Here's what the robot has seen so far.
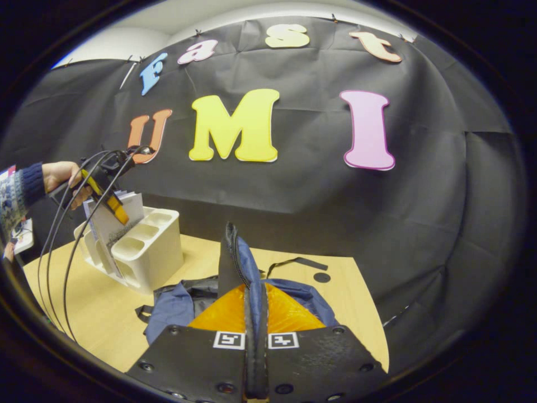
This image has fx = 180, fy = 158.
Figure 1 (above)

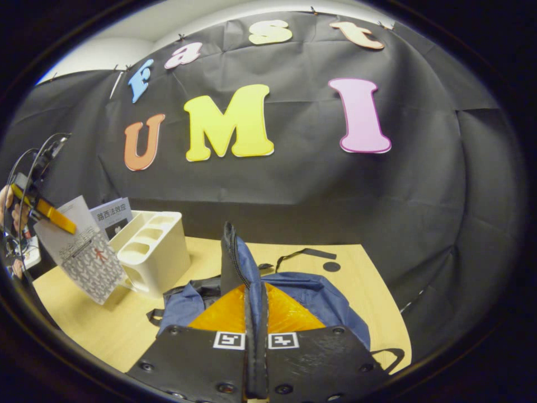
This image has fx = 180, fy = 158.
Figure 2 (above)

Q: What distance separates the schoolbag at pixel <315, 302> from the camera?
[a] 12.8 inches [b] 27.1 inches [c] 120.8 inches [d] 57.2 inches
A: [a] 12.8 inches
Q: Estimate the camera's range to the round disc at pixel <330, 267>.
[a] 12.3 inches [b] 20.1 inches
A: [b] 20.1 inches
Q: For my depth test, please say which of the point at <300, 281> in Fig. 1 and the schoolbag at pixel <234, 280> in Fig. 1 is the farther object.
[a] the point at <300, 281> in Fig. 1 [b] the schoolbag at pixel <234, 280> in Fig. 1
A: [a] the point at <300, 281> in Fig. 1
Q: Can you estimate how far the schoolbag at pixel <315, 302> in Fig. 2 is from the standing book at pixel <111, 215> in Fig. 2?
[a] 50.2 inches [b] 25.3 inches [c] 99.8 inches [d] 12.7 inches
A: [b] 25.3 inches
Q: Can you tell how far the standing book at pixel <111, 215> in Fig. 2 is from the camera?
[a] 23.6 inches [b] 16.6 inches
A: [b] 16.6 inches
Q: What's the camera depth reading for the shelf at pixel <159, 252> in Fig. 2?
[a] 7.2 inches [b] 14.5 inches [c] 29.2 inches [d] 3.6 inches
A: [b] 14.5 inches
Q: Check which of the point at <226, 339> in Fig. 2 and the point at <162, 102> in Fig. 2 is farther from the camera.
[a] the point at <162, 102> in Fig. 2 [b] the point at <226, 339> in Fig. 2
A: [a] the point at <162, 102> in Fig. 2
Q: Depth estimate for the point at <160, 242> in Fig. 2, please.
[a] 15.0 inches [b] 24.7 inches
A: [a] 15.0 inches
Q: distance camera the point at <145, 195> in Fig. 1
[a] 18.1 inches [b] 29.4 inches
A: [b] 29.4 inches
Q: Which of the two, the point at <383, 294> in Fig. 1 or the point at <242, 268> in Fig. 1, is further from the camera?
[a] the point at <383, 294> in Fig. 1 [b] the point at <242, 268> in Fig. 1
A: [a] the point at <383, 294> in Fig. 1
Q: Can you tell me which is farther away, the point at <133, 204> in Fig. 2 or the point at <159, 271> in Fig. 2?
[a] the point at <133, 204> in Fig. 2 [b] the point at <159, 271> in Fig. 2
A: [a] the point at <133, 204> in Fig. 2
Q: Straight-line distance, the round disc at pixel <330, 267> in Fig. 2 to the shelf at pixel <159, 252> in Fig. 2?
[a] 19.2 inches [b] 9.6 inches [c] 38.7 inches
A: [a] 19.2 inches
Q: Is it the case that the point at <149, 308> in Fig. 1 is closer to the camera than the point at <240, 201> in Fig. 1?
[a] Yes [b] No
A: [a] Yes
